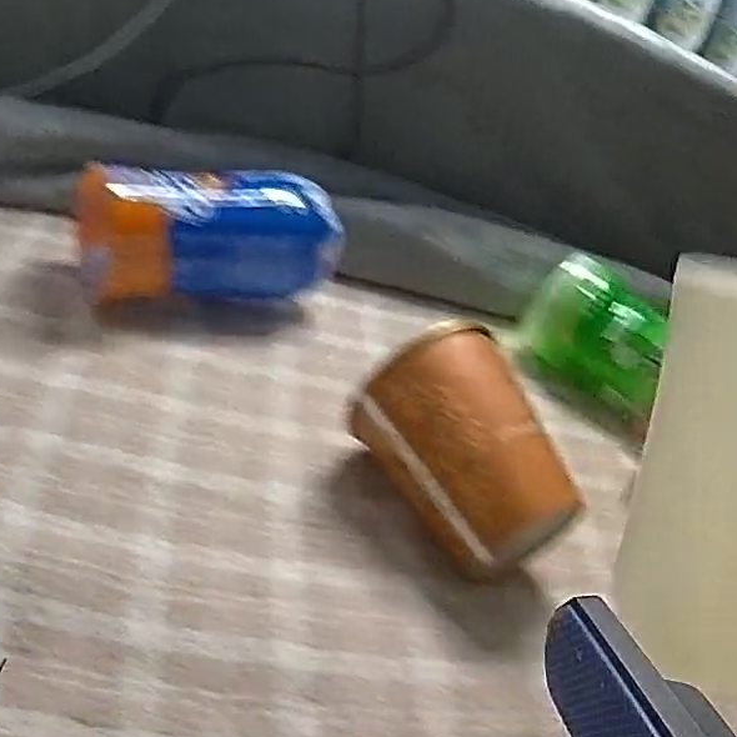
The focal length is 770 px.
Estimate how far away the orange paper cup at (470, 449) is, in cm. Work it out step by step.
Real size ≈ 6.2 cm
Edge pixels: (403, 500), (531, 404)
Size in pixels = √((531 − 403)² + (500 − 404)²) = 160 px
Distance = focal length × real size ÷ size in pixels = 770 × 6.2 ÷ 160 = 29.8 cm
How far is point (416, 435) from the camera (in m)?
0.289
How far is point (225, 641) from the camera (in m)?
0.241
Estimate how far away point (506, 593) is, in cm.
29.0
